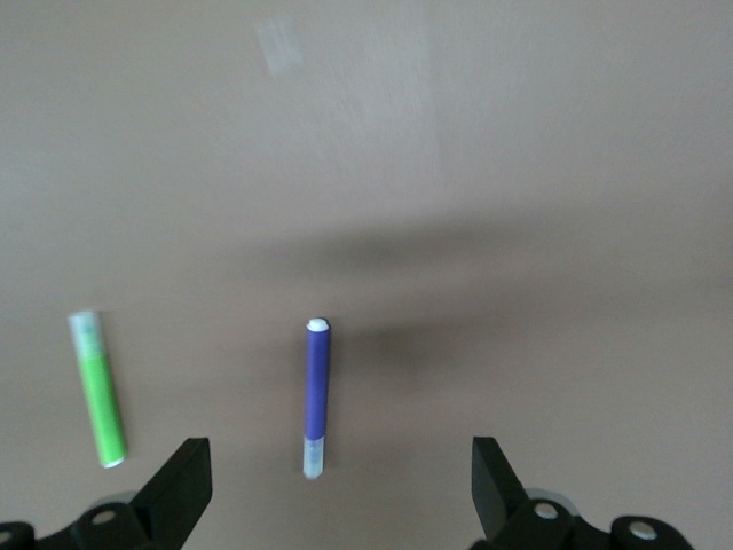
Using column numbers that increase to the right, is the column of the green pen seen at x=85, y=323 the smaller number compared with the purple pen seen at x=318, y=331? Yes
If you packed items into a bag while scanning the picture left to right, would the purple pen seen at x=318, y=331 go in after the green pen seen at x=85, y=323? Yes
